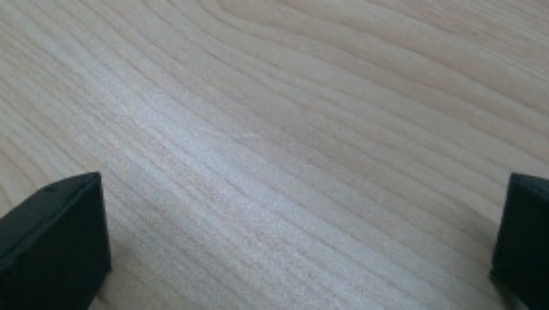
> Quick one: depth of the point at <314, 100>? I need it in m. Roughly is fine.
0.12m
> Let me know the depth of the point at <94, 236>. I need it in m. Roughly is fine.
0.08m
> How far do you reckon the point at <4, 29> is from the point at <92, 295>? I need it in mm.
96mm
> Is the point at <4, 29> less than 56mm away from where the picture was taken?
no
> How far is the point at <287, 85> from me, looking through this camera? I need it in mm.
122mm
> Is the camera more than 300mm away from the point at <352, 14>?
no
